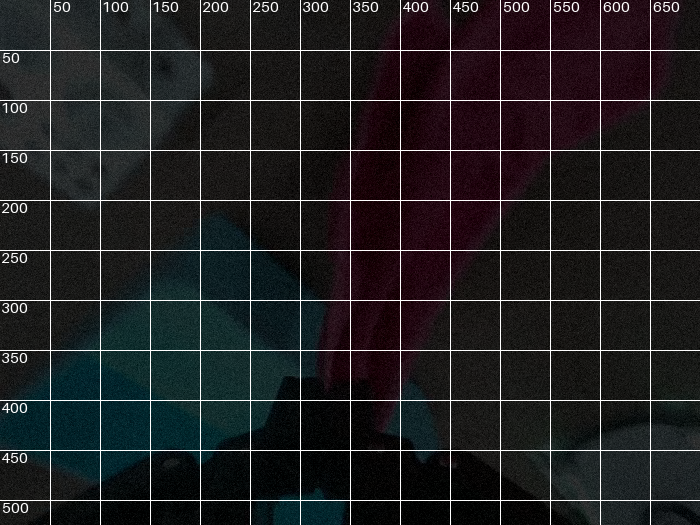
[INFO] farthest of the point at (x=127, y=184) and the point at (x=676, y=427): the point at (x=676, y=427)
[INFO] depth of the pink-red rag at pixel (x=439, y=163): 293 mm
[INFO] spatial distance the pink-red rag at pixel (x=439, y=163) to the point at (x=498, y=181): 49 mm
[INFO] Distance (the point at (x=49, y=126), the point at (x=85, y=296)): 224 mm
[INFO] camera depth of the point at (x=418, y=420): 401 mm
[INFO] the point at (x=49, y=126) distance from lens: 191 mm
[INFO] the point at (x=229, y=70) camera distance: 267 mm
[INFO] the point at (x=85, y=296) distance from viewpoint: 371 mm
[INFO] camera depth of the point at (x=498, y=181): 308 mm
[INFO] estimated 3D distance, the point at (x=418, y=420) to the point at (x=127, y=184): 322 mm
